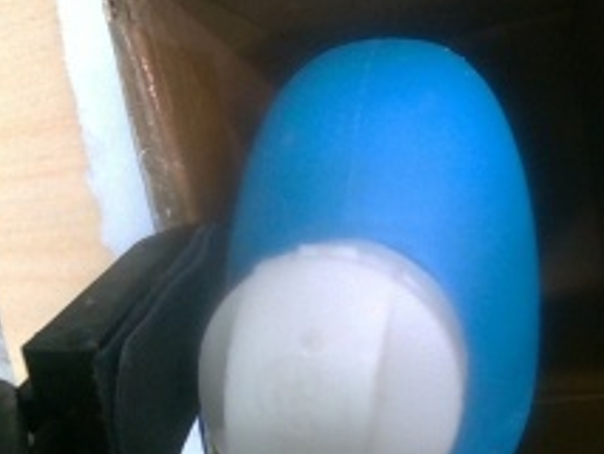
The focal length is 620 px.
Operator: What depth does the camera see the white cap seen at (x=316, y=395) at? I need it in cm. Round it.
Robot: About 6 centimetres.
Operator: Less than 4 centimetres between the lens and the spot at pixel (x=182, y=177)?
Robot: No.
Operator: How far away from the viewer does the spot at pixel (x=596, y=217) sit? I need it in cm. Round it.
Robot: About 22 centimetres.
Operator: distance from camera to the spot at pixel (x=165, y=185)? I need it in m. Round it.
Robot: About 0.10 metres.
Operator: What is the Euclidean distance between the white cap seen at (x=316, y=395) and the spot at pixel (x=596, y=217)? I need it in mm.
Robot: About 199 millimetres.
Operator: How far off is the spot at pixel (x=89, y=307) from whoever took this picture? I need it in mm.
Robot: About 76 millimetres.
